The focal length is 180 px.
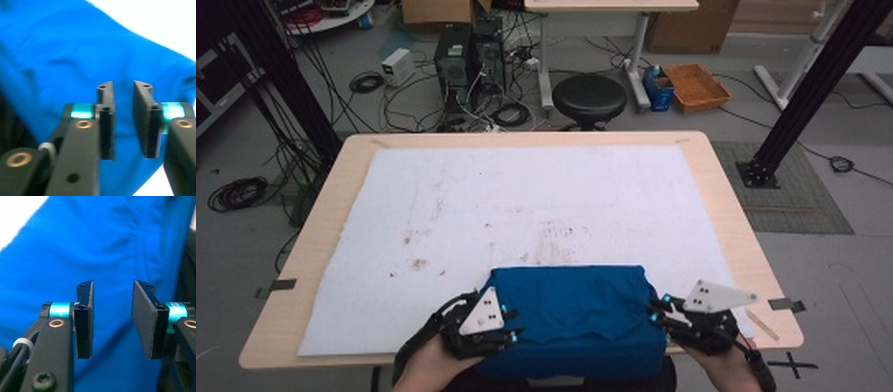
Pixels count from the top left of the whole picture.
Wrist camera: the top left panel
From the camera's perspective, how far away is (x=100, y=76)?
201 mm

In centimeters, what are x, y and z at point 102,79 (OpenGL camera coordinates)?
(0.5, 2.1, -19.9)

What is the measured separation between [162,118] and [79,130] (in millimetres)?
40

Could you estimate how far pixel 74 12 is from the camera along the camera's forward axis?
0.25 metres

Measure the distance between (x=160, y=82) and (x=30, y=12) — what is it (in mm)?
197

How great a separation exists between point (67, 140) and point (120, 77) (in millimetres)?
146

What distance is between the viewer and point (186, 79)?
0.18m

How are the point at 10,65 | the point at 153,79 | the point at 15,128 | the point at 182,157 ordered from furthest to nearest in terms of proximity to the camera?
1. the point at 15,128
2. the point at 10,65
3. the point at 153,79
4. the point at 182,157

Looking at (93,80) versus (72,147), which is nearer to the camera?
(72,147)

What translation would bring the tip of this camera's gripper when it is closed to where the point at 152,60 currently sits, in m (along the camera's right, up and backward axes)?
(0.049, 0.050, -0.088)

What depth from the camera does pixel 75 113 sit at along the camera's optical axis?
8.4 cm

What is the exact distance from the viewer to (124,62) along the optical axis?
0.682ft

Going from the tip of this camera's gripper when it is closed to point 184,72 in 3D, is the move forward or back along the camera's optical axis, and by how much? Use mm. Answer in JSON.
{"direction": "forward", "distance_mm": 69}

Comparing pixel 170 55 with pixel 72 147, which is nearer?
pixel 72 147

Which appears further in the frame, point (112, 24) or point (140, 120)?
point (112, 24)

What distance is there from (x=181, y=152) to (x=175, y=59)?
0.15 metres

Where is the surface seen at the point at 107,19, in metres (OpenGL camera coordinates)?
(0.013, 0.108, -0.245)

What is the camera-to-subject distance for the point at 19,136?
34.1cm

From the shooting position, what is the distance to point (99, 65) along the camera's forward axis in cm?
20.8

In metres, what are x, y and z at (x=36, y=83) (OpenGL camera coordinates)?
(-0.067, 0.016, -0.198)

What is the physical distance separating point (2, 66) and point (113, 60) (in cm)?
13.4

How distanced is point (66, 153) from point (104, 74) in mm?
152

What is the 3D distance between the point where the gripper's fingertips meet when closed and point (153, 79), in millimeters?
95

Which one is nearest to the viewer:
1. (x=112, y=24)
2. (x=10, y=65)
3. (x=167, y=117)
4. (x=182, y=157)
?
(x=182, y=157)

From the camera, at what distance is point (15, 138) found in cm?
33.5

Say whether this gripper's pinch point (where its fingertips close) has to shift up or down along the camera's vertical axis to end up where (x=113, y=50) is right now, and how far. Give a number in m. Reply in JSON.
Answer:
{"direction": "up", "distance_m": 0.065}

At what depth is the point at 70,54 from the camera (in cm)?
21.8
